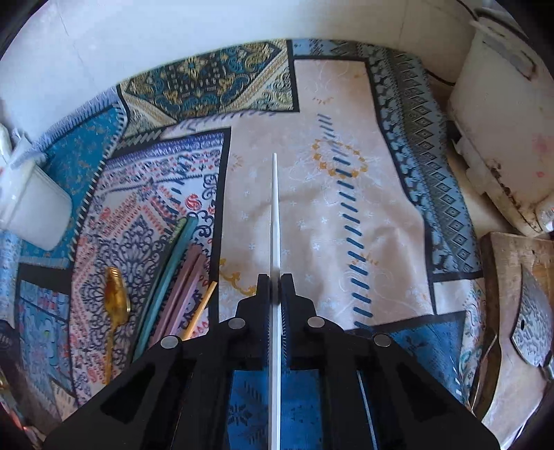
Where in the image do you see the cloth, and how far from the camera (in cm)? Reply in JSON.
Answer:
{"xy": [346, 215], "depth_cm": 15.8}

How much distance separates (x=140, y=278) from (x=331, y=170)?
0.184 metres

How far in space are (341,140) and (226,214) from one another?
0.441 feet

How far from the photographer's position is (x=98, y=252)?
0.522ft

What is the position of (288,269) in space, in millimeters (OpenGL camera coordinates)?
(12, -27, -142)

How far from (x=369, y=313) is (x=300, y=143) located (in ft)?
0.517

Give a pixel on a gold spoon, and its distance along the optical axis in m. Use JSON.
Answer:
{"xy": [116, 294], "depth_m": 0.127}

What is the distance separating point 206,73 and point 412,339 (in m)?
0.338

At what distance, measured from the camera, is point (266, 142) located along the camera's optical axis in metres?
0.193

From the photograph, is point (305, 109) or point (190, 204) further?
point (305, 109)

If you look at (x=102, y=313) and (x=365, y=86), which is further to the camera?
(x=365, y=86)

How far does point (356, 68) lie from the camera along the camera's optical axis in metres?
0.192

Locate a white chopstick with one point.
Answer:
(274, 208)

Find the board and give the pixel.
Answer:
(509, 263)

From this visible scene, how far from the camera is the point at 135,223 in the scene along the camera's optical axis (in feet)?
0.553

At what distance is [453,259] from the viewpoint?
12.9 cm

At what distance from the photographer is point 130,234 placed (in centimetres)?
16.4

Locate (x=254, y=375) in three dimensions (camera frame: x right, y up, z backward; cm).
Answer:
(-1.1, -9.6, -11.6)

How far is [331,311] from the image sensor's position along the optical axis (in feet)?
0.420

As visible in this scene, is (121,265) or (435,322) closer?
(435,322)

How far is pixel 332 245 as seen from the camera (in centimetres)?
14.9
